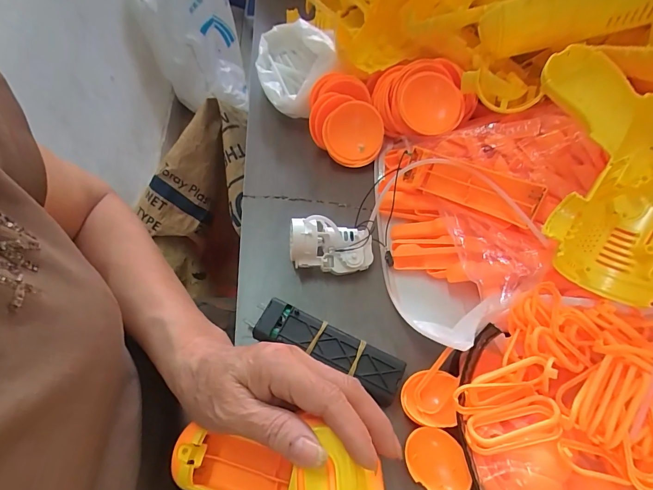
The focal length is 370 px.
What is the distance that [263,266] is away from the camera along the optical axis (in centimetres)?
31.9

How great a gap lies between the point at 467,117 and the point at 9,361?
380mm

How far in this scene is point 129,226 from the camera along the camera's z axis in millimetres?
304

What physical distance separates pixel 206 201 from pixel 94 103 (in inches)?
23.49

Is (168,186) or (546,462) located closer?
(546,462)

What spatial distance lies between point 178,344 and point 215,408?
0.058m

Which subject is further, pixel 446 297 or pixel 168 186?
pixel 168 186

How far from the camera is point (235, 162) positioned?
0.611 m

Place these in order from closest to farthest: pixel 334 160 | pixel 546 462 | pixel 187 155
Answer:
pixel 546 462 → pixel 334 160 → pixel 187 155

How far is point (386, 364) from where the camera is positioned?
0.857 ft

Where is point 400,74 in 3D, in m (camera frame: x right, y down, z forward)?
(0.072, -0.166, 0.359)

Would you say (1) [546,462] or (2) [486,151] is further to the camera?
(2) [486,151]

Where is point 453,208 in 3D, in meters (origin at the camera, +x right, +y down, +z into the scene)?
(0.108, -0.031, 0.314)

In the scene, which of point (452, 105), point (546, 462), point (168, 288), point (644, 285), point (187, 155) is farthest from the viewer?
point (187, 155)

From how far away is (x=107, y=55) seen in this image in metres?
0.983

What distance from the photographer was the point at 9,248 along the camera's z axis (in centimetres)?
17.4

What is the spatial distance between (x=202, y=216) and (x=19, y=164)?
18.44 inches

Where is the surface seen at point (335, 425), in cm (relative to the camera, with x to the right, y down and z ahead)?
(0.4, 9.5, 19.4)

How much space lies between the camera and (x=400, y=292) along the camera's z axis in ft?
1.005

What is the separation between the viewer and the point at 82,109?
1007mm

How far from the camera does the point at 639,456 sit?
0.223 meters

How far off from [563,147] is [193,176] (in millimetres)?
556

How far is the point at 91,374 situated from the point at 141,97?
3.608 feet
